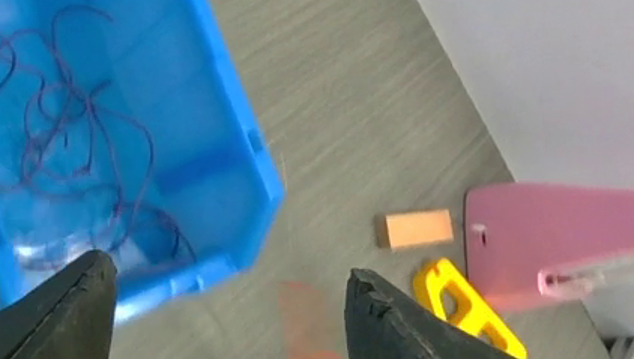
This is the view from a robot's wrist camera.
Judging by eye, the surface at (256,147) is 341 millimetres from the camera.
The surface at (160,38) appears at a camera distance of 360 millimetres.
Ranking the surface at (470,247) and the surface at (45,256) by depth, the farther comes out as the surface at (470,247).
Seen from the camera, the surface at (146,152) lies further off than the surface at (251,146) by about 63 millimetres.
The range from the camera to the surface at (600,69) is 619 millimetres.
The straight-line distance between the surface at (160,38) and the surface at (45,256) is 142 millimetres.
The surface at (251,146) and the surface at (146,152) sit about 97 millimetres from each other.
